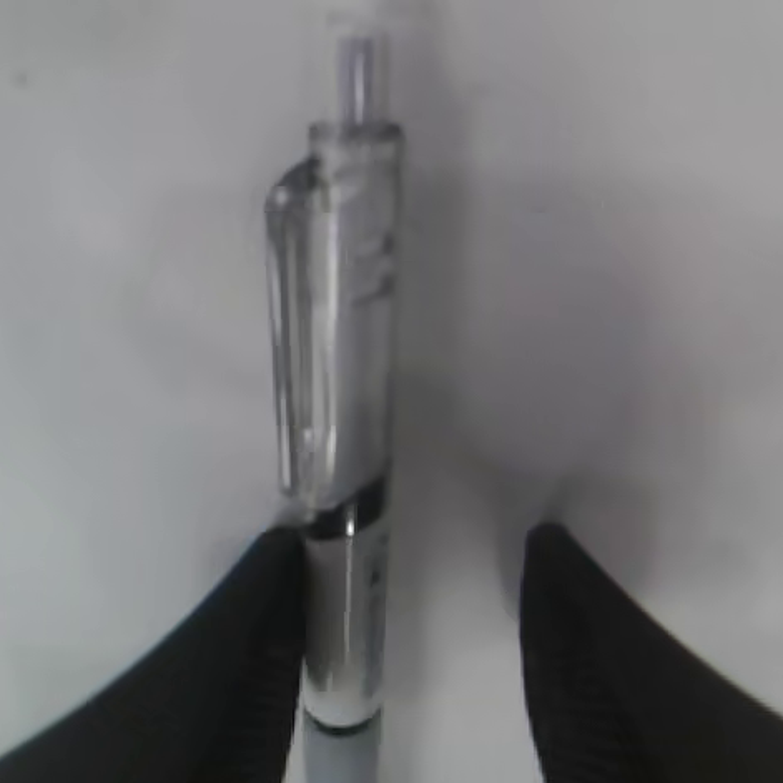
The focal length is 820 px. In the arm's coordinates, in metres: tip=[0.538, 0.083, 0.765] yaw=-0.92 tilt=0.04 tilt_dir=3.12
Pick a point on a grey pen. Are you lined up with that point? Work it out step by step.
Grey pen: pixel (334, 206)
Going straight down, the gripper lands at: (415, 587)
Gap right in the picture ≈ -0.011 m
Gap up in the picture ≈ 0.057 m
Picture right, in the arm's axes = (cos(yaw), sin(yaw)) = (cos(-0.92), sin(-0.92)) = (0.606, -0.796)
Picture up, in the arm's axes = (-sin(yaw), cos(yaw)) = (0.796, 0.606)
Move = gap right × picture right + gap up × picture up = -0.011 × (0.606, -0.796) + 0.057 × (0.796, 0.606) = (0.039, 0.043) m
New position = tip + move = (0.538, 0.083) + (0.039, 0.043) = (0.577, 0.126) m
Length of the move = √(0.039² + 0.043²) = 0.058 m
Lined up (within 0.02 m)? 0.058 ≥ 0.02, so no
